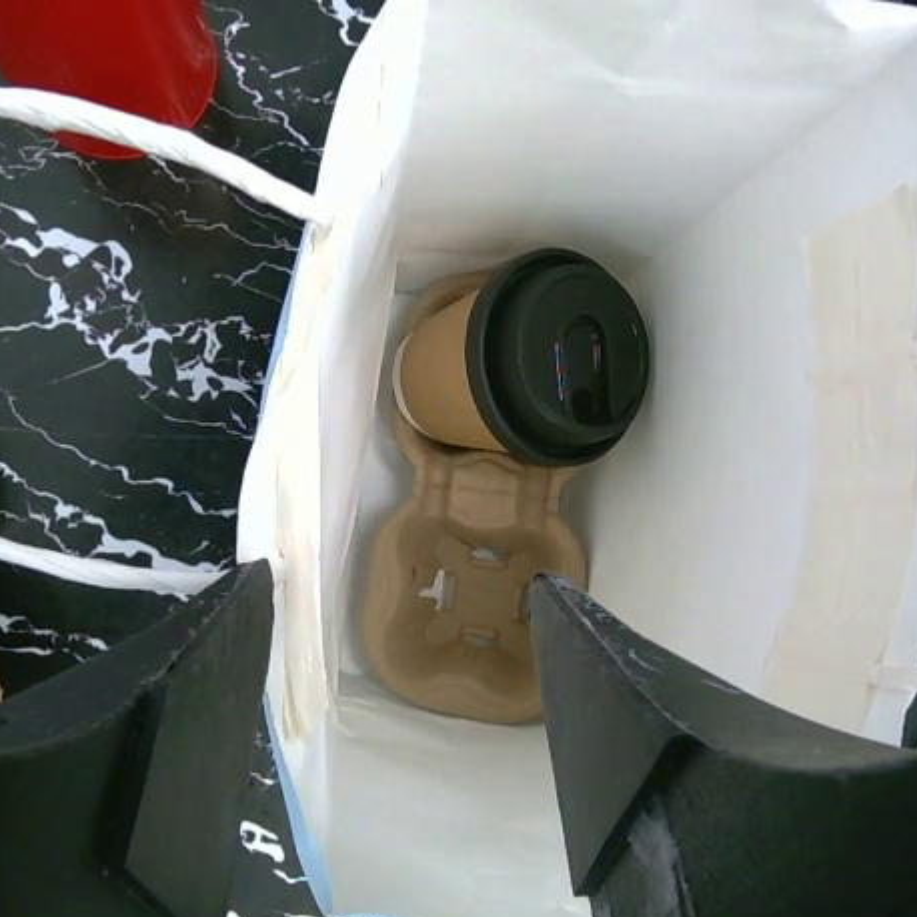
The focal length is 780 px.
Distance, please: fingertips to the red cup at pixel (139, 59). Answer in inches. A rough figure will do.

12 in

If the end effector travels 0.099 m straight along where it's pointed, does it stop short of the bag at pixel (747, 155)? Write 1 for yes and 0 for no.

1

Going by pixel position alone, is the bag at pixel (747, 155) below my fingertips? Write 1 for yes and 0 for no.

0

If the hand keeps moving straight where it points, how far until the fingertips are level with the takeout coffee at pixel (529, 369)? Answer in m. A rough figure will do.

0.14 m

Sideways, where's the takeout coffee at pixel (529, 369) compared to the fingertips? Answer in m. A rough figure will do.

right by 0.04 m

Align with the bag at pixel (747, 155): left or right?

right

